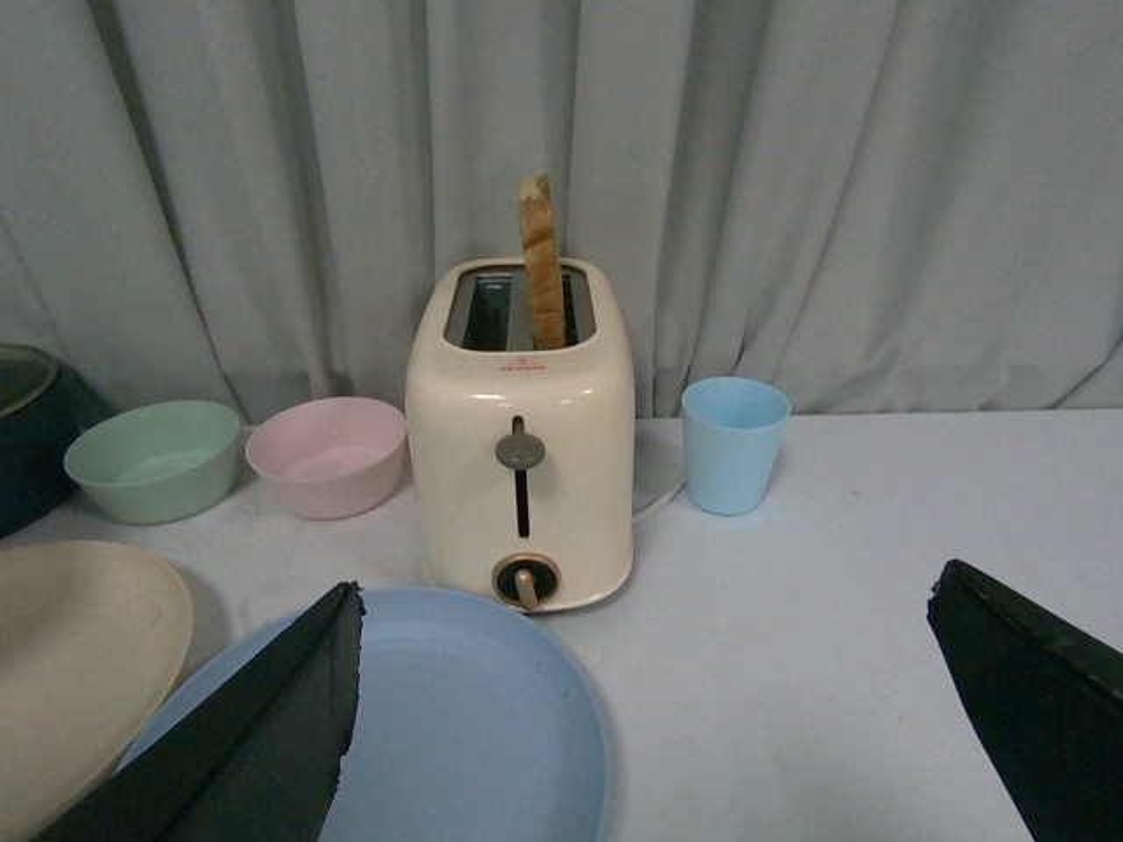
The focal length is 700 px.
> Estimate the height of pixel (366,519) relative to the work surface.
0.000 meters
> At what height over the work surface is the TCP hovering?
0.264 meters
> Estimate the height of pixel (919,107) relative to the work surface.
0.266 meters
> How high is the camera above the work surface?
0.337 meters
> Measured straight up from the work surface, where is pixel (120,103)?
0.272 meters
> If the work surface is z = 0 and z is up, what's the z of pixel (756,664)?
0.000 meters
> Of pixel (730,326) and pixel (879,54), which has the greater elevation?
Pixel (879,54)
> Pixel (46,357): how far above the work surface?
0.088 meters
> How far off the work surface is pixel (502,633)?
0.018 meters
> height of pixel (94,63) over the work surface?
0.296 meters
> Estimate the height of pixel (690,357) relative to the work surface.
0.066 meters
